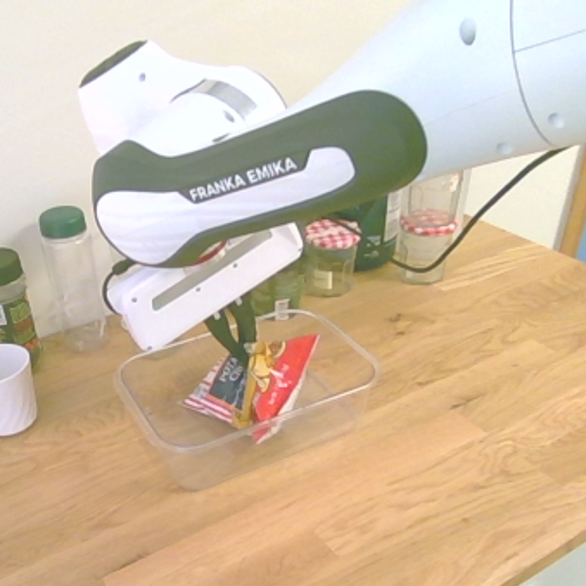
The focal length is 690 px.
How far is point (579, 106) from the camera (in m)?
0.325
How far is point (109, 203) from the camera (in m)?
0.486
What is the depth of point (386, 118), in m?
0.358
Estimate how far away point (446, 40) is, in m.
0.343
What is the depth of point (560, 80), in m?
0.320
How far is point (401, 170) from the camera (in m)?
0.372
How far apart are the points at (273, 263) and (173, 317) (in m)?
0.118
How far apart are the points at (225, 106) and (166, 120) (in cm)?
4.5
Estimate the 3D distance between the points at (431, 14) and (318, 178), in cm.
9.7
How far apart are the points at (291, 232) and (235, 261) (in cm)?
6.4
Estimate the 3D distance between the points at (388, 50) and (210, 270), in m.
0.336
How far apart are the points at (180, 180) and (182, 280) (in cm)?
22.9
